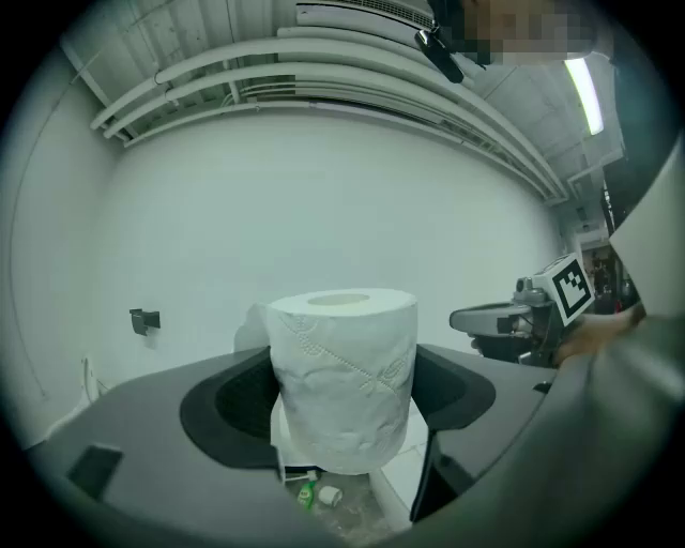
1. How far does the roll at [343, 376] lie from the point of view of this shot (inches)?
2.6 in or so.
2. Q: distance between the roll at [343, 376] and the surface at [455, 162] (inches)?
They're about 75.1 in apart.
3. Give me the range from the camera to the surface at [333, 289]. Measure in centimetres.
Looks like 81.2 cm.
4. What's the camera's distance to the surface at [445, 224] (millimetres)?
Roughly 1029 mm.
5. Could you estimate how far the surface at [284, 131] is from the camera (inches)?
The surface at [284, 131] sits about 34.7 in away.
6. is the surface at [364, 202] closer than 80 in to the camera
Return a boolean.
true
